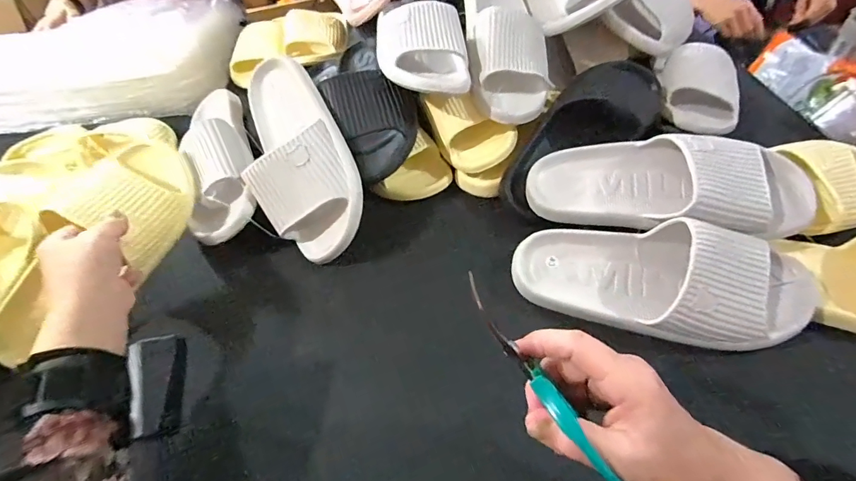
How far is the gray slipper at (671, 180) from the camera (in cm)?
44.4
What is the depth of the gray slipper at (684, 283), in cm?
40.2
